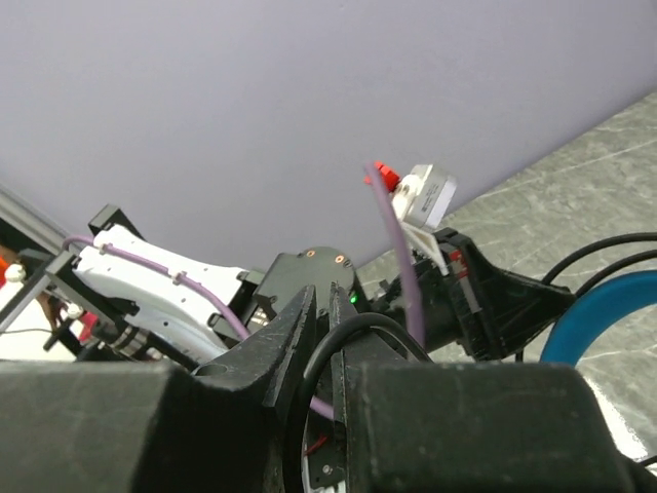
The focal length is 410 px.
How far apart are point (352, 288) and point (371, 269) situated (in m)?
0.572

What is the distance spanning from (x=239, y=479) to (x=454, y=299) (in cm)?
24.0

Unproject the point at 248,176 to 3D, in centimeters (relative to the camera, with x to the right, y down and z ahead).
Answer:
(-15.1, -11.8, 69.8)

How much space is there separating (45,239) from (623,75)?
1035mm

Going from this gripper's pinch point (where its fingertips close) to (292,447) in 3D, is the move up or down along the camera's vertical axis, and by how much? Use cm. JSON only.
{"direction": "down", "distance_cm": 2.8}

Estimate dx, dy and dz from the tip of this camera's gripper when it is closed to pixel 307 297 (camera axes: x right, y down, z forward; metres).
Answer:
(-0.005, 0.000, -0.005)

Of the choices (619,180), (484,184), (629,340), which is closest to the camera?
(629,340)

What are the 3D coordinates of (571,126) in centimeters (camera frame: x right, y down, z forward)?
(43.3, -21.6, 73.5)

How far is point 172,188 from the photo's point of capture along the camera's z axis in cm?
69.0

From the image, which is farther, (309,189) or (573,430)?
(309,189)

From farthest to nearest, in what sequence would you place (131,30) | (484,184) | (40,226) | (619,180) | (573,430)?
(484,184) > (40,226) > (619,180) > (131,30) > (573,430)

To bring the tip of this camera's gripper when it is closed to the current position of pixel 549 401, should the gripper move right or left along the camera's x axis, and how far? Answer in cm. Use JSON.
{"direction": "right", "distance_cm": 2.3}

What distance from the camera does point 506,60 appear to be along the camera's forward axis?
2.140ft

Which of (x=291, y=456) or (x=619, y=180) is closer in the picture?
(x=291, y=456)

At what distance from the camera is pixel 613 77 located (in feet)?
2.281

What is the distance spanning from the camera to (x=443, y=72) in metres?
0.648

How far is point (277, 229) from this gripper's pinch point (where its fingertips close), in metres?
0.627

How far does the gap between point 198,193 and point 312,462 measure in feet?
1.538

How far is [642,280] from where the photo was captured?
0.261 meters

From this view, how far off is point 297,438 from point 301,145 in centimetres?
62.8

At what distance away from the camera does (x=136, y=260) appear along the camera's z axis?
38.8 cm

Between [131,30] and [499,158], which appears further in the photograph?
[499,158]

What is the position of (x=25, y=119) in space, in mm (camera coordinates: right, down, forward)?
(-464, -186, 596)

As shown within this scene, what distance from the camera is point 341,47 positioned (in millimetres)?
606

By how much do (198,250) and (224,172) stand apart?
0.558 feet

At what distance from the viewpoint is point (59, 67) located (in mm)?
565

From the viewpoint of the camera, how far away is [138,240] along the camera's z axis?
16.09 inches
